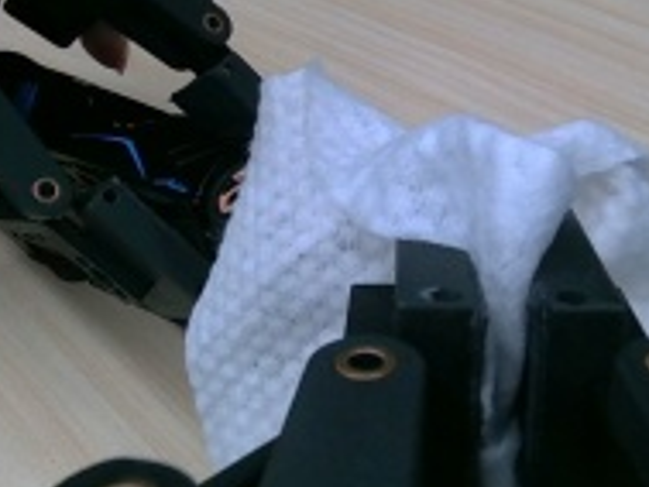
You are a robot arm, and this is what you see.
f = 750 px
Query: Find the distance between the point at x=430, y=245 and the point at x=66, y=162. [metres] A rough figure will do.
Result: approximately 0.11 m
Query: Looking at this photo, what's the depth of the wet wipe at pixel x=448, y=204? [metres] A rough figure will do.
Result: approximately 0.09 m
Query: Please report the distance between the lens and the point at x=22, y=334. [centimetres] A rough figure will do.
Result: approximately 22 cm
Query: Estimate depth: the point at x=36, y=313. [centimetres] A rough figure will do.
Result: approximately 22 cm
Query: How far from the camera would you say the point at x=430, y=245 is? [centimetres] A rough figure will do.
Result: approximately 9 cm
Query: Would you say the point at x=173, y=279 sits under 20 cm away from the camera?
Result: yes
